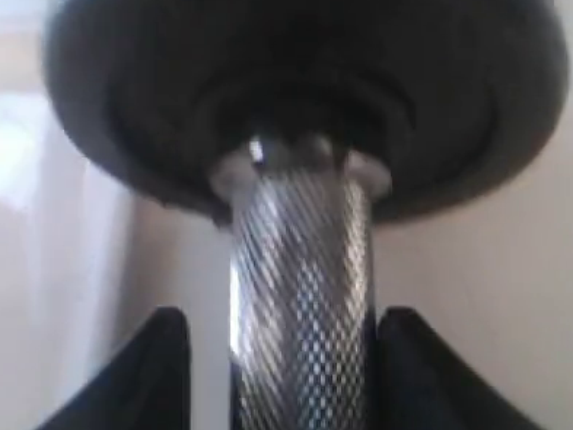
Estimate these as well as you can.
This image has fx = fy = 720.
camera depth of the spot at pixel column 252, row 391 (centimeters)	9.9
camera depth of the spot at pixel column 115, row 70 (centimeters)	9.9
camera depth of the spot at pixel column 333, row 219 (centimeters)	10.2
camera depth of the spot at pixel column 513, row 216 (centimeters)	16.6
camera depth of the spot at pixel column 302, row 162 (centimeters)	10.1
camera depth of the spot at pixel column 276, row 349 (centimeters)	9.8
